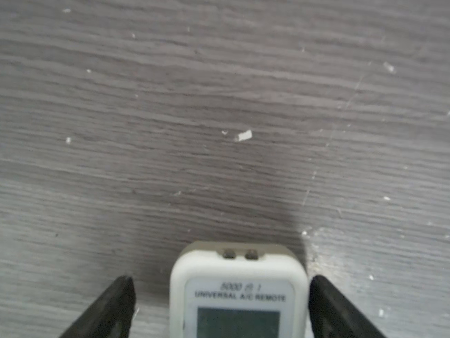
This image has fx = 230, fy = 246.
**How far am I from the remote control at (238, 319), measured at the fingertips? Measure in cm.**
1.5 centimetres

